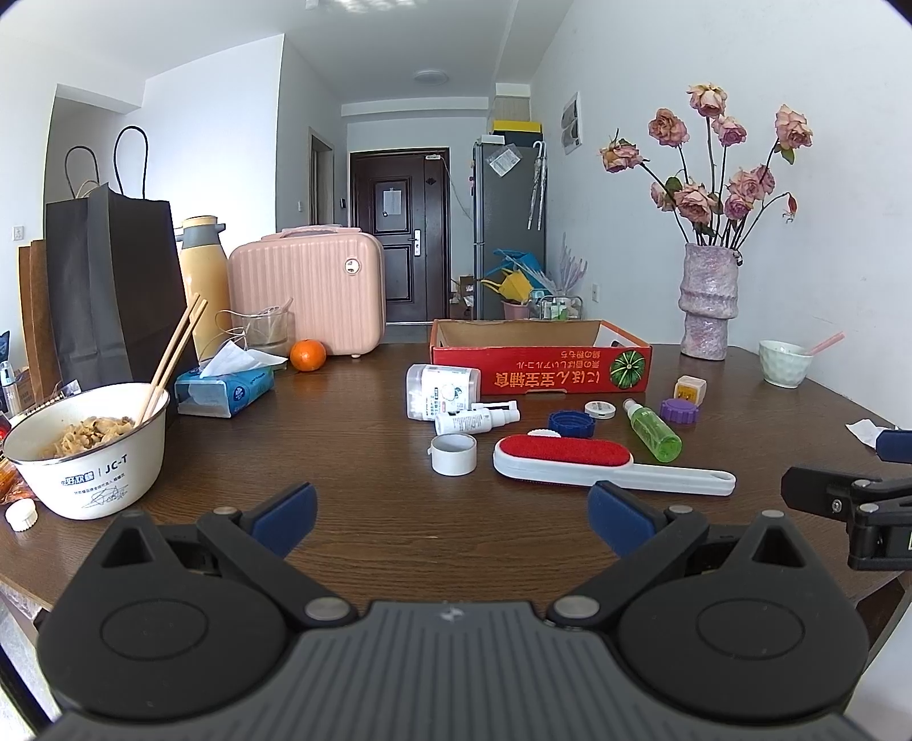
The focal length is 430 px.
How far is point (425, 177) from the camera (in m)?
4.636
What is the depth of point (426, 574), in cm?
27.0
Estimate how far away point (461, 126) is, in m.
4.377
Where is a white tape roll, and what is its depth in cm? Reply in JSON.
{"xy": [454, 454], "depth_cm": 39.4}
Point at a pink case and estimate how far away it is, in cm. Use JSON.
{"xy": [330, 268], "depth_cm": 74.1}
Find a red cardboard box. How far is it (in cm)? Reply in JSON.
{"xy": [524, 356], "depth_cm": 58.4}
